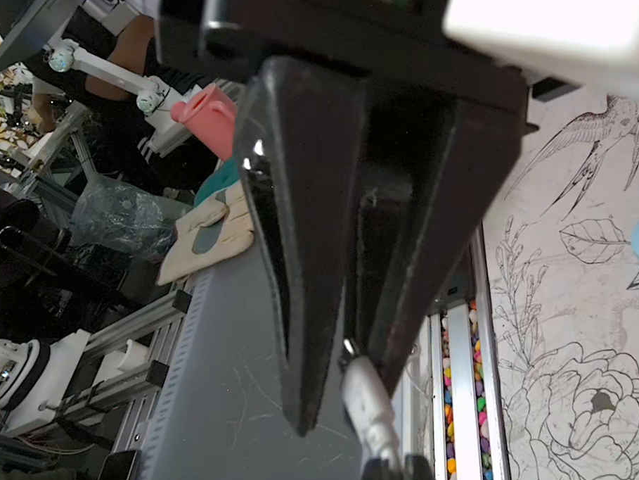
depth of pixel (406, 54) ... 92 mm.
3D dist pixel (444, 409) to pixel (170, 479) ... 371 mm.
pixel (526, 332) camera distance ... 363 mm.
